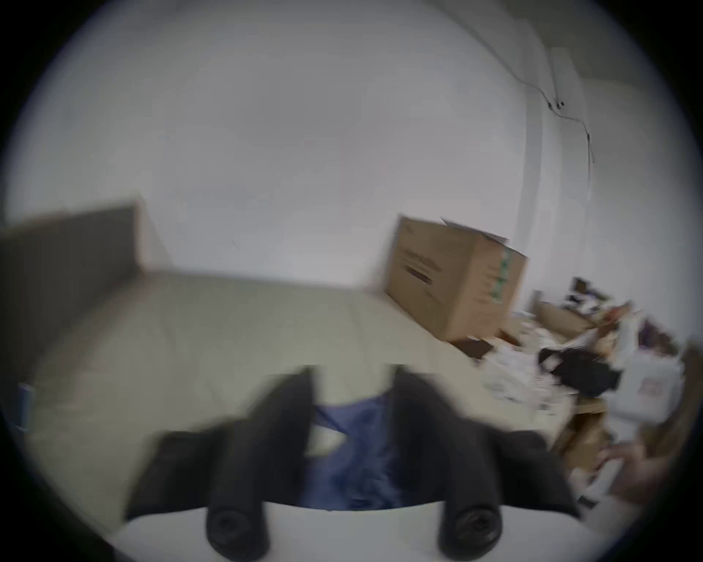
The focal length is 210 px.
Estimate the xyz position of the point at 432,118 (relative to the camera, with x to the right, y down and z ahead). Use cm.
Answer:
(54.0, -109.2, 104.3)

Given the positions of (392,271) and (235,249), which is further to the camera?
(392,271)

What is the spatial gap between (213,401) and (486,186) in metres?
2.033

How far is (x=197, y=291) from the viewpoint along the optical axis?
2.491 ft

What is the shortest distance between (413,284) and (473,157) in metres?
1.150

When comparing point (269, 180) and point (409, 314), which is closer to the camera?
point (269, 180)

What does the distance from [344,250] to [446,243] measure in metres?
0.566

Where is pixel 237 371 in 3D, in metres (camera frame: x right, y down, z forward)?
(-0.294, 0.231, 0.452)

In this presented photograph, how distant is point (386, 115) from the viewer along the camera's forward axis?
96.2 cm

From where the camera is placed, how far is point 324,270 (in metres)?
1.197

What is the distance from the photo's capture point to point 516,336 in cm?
98.6

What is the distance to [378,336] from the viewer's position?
829 millimetres

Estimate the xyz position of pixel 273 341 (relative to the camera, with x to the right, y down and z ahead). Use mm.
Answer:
(-250, 191, 620)

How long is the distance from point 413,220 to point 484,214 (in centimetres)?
84.1

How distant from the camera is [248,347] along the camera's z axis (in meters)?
0.556

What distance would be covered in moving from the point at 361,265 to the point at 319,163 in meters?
0.637

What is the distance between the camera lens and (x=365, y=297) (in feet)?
4.065

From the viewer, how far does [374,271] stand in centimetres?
131.2

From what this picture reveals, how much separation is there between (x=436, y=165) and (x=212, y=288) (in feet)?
4.933

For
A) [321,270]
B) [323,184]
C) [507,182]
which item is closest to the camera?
[323,184]

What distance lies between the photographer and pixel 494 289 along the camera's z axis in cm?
85.2

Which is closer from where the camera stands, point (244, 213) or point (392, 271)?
point (244, 213)

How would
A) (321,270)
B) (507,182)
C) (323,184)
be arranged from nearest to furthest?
(323,184) < (321,270) < (507,182)
